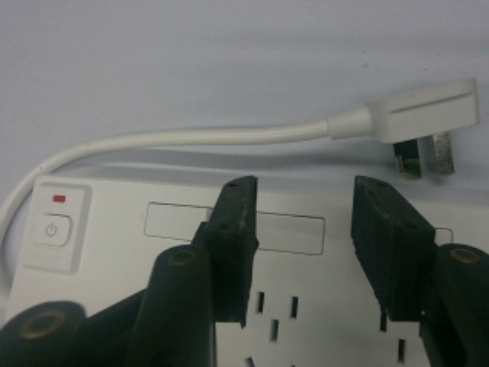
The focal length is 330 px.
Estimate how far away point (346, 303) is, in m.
0.117
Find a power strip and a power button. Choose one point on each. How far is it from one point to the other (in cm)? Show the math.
Power strip: at (104, 224), depth ~ 14.1 cm
Power button: at (54, 225), depth ~ 14.4 cm
Gap in the image plane ~ 2.4 cm
Depth gap = 14.4 - 14.1 = 0.3 cm
Straight-line distance = sqrt(gap in the image plane**2 + depth gap**2) = sqrt(2.4**2 + 0.3**2) = 2.4 cm
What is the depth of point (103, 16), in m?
0.191
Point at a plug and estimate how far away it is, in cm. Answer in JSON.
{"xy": [430, 110], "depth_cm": 11.1}
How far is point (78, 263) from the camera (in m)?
0.141
